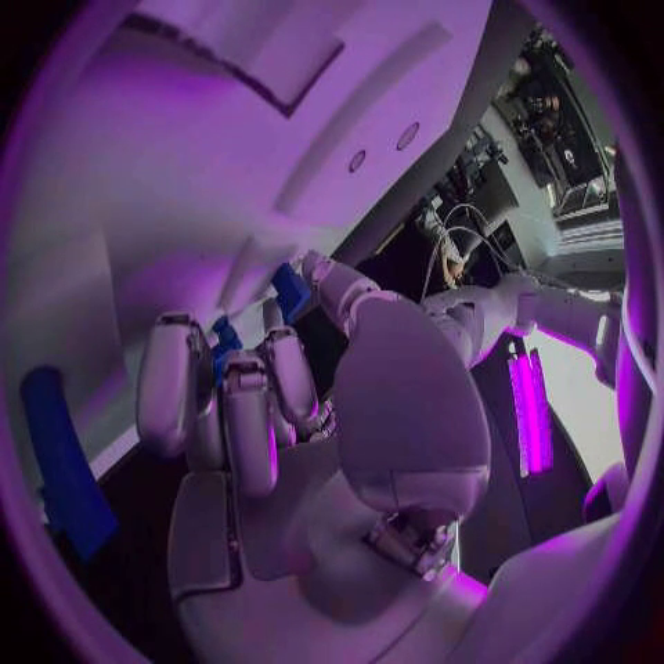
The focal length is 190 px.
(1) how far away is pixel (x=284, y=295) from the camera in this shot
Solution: 5.1 in
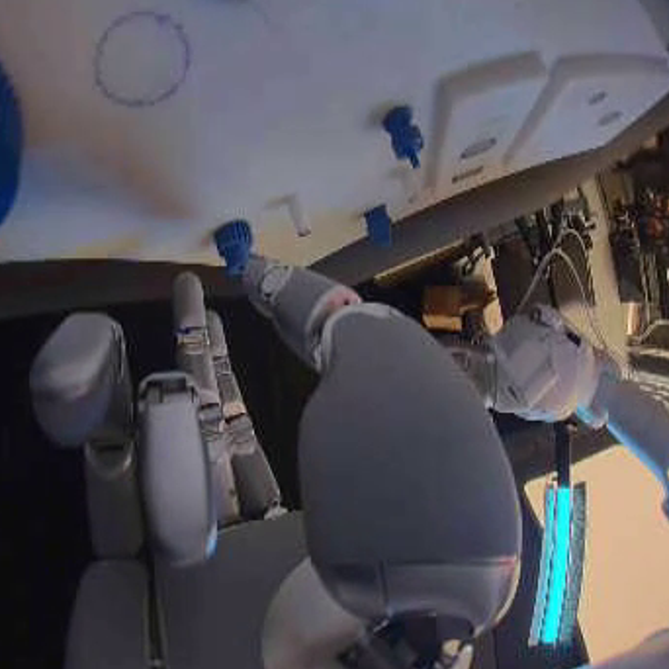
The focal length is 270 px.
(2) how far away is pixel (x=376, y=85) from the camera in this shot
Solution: 3.3 in
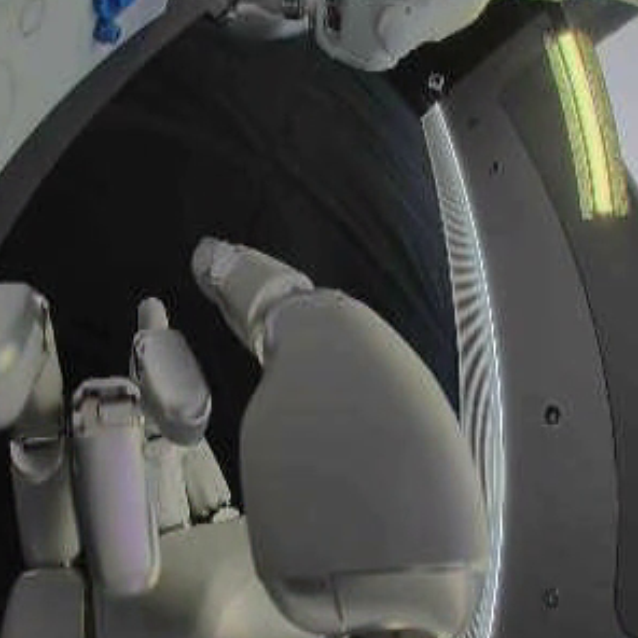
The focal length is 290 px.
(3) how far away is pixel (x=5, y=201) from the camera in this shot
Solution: 5.7 in
